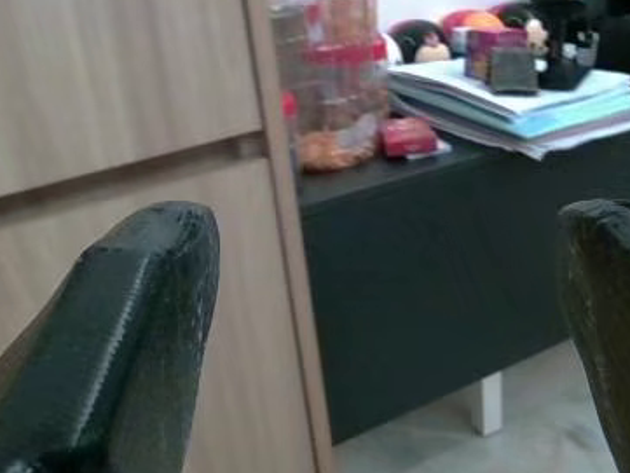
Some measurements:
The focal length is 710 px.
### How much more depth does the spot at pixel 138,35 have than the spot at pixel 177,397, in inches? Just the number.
16.1

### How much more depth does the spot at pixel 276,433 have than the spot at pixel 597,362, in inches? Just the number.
23.1

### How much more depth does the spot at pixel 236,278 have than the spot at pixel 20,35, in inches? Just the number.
5.5

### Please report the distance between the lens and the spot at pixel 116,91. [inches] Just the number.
19.6

